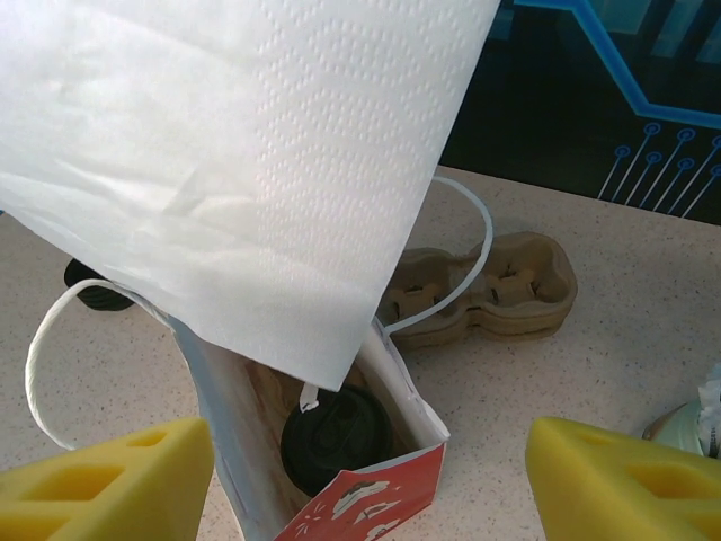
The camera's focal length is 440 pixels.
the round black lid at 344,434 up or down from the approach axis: down
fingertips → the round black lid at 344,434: 254 mm
